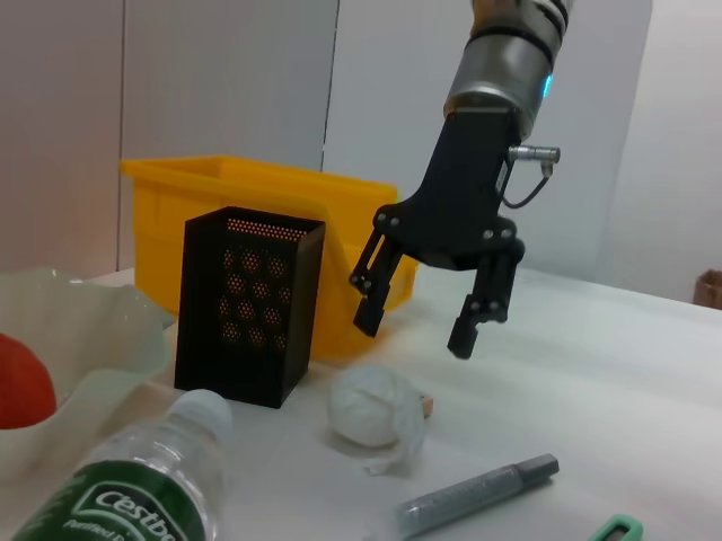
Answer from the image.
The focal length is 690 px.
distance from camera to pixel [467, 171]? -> 0.409 m
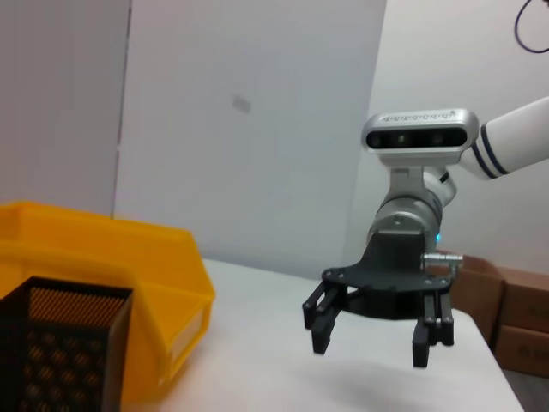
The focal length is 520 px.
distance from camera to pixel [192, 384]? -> 0.470 m
